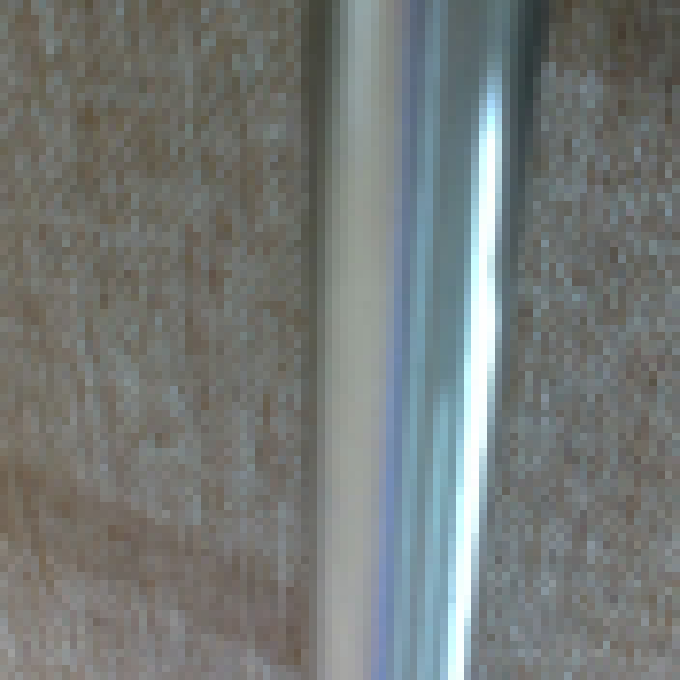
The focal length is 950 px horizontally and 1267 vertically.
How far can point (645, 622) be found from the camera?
9.4 centimetres

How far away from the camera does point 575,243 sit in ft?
0.247

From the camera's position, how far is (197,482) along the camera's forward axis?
0.307 ft

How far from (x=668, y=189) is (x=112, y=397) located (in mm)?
51

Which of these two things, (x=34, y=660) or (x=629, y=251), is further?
(x=34, y=660)

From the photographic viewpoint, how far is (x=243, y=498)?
9.4 cm

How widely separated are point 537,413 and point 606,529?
1.2 cm

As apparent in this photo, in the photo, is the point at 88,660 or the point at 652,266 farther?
the point at 88,660

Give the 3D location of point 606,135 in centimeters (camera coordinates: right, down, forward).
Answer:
(1.9, -1.1, 7.0)

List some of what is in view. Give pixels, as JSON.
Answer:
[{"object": "slim silver bar handle", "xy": [421, 312]}]

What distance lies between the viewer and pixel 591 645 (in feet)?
0.317

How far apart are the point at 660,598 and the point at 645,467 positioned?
1.3cm

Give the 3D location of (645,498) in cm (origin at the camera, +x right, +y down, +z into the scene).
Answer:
(2.7, 1.0, 8.7)

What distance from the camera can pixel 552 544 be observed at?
0.298 ft

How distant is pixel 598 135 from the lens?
0.070 metres

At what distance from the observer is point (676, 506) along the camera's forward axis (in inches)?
3.40

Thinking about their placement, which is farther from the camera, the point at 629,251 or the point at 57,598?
the point at 57,598
